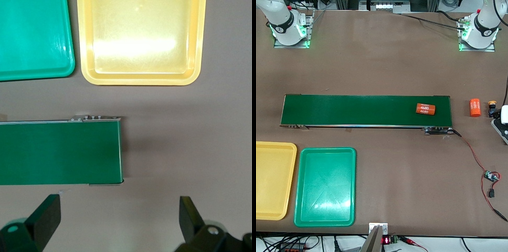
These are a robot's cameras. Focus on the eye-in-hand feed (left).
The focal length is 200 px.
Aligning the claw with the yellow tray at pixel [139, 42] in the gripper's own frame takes 2.3 centimeters right and 21.5 centimeters up.
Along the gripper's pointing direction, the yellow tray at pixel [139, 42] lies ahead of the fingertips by 32.3 centimeters.
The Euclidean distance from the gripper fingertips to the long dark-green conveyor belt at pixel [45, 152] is 35.5 centimeters.
